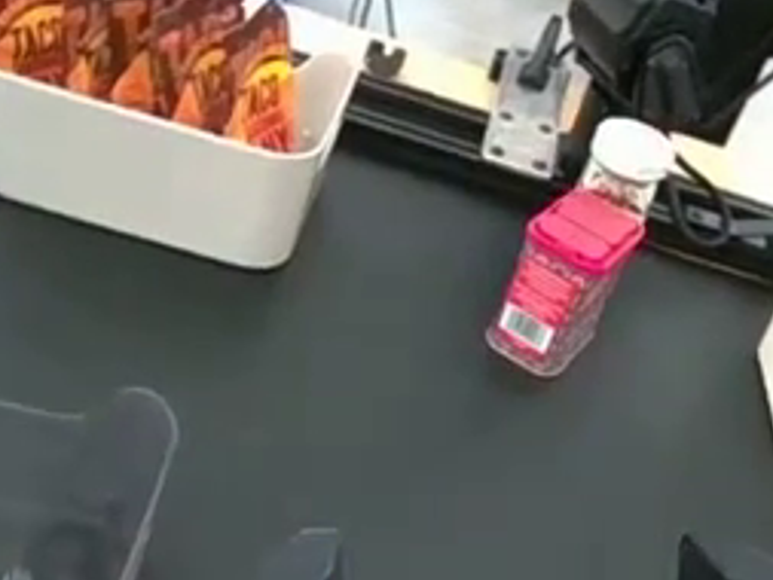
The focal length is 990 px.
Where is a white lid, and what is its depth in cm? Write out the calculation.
Pixel: (630, 148)
Opposite edges: (598, 135), (671, 166)
Size in pixels = √((671 − 598)² + (166 − 135)²) = 79 px
True size ≈ 4.5 cm
Depth = focal length × true size ÷ size in pixels = 990 × 4.5 ÷ 79 = 56.4 cm
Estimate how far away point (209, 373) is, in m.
0.500
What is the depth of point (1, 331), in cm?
48.4
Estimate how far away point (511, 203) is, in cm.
68.2
